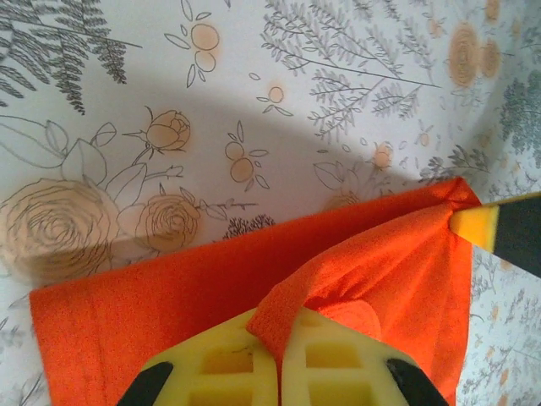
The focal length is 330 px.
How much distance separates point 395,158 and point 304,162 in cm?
7.9

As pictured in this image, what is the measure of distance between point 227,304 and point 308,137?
9.7 centimetres

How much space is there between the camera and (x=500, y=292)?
0.354 m

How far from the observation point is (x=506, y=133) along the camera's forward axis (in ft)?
1.020

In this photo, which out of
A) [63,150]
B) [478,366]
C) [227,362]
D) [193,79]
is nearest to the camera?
[227,362]

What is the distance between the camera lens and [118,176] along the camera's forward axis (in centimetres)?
13.2

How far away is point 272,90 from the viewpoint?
0.166m

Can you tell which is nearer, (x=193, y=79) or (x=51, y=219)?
(x=51, y=219)

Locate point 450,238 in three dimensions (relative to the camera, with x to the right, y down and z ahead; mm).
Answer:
(137, 27, 253)

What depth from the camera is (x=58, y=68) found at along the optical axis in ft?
0.382

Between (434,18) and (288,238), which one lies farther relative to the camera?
(434,18)

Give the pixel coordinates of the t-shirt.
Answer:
(355, 254)

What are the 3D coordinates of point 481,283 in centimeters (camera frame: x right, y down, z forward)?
(20.7, 8.0, 32.5)

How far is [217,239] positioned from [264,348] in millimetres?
96

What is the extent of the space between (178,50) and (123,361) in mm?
131

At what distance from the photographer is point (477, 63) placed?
0.871 feet

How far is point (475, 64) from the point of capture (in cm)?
26.5

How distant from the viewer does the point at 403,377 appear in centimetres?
5.7
